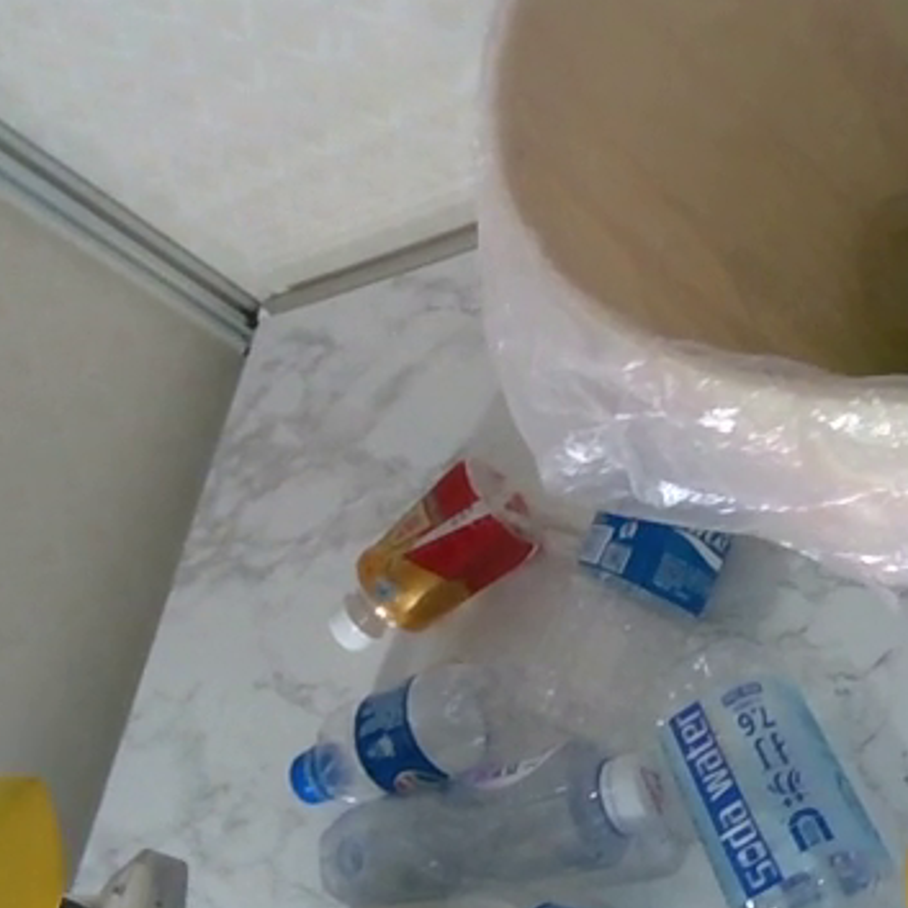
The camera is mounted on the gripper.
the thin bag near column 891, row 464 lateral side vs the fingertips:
right
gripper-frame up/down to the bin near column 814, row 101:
up by 3.6 centimeters
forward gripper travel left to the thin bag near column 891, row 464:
6.3 centimeters
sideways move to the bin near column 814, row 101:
right by 10.7 centimeters
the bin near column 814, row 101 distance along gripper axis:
28.1 centimeters
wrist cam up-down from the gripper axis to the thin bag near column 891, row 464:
up by 0.8 centimeters
